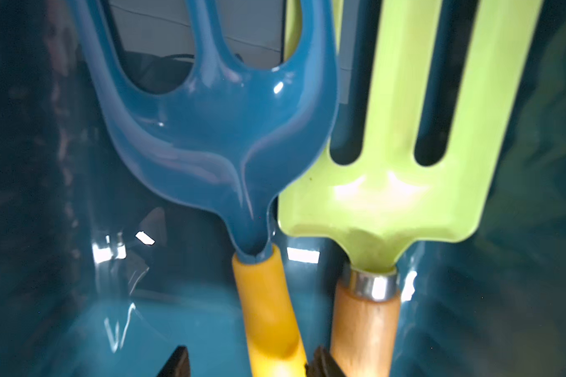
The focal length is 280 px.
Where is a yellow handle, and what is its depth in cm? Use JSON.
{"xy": [276, 351], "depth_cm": 10.3}
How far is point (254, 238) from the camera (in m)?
0.101
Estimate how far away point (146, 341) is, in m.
0.121
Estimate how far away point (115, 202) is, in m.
0.100
